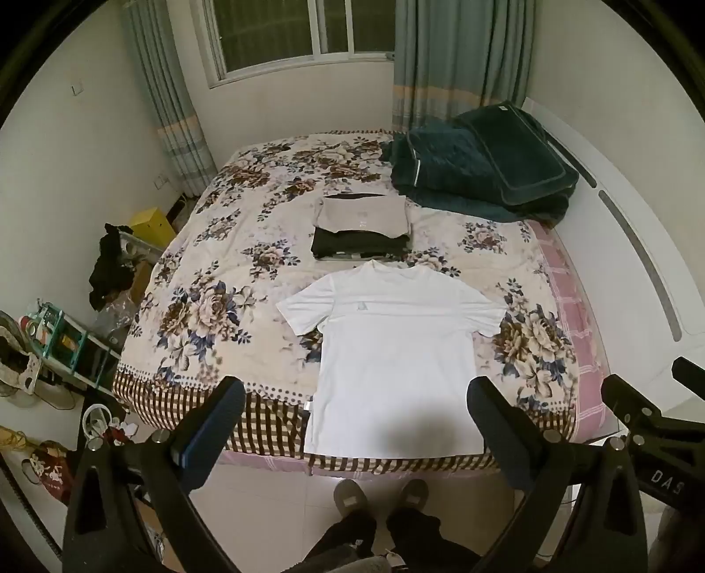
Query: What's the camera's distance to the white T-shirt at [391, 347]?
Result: 72.4 centimeters
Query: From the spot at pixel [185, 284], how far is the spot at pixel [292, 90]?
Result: 167.2 centimeters
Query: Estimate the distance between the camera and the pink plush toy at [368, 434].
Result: Not in the image
